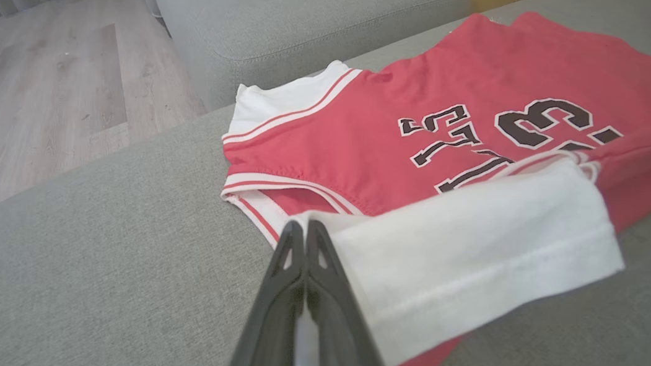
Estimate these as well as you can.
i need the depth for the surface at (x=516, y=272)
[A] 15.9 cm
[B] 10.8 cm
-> [B]
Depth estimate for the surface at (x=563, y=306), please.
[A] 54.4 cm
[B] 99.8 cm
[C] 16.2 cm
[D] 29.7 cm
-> [C]
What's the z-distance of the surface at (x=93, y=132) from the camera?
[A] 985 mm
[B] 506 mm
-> [A]
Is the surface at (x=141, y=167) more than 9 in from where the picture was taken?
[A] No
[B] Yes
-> [B]
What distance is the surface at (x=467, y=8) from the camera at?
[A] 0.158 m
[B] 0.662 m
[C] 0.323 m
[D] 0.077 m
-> [B]
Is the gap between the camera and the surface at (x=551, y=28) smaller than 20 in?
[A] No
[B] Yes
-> [B]
